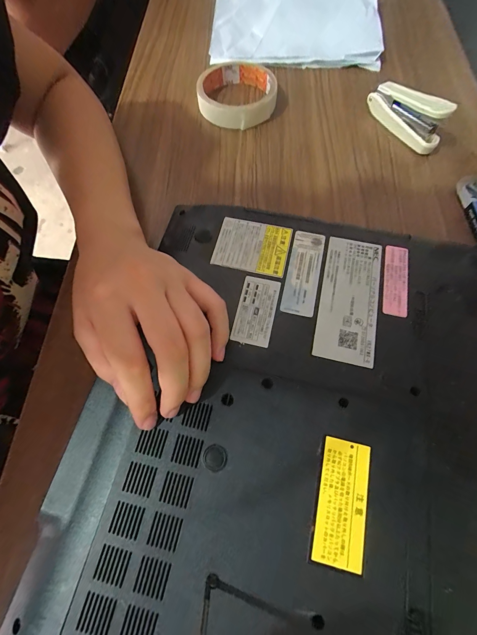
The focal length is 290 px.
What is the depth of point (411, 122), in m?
0.285
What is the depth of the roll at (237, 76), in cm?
32.8
